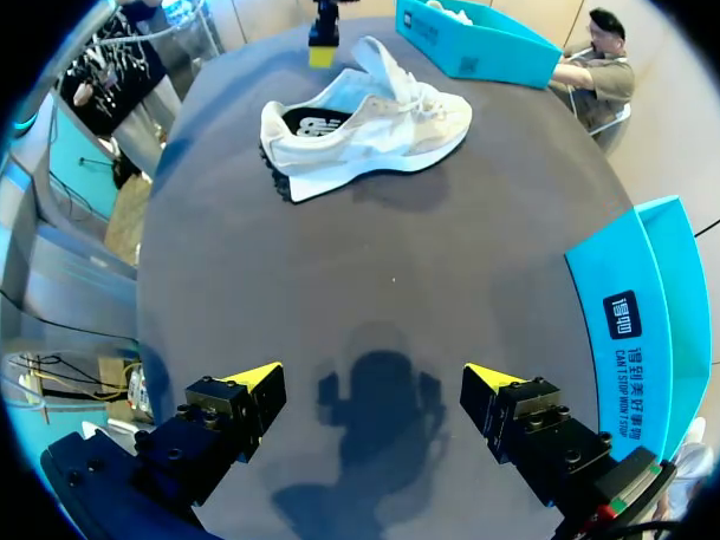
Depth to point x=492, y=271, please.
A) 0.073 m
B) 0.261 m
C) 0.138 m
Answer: B)
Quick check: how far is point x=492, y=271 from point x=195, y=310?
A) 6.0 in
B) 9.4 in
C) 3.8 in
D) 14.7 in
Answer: D)
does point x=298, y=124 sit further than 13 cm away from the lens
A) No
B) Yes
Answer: B)
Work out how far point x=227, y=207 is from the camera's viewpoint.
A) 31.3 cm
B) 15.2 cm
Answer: A)
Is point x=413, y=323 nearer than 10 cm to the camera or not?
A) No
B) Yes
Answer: A)
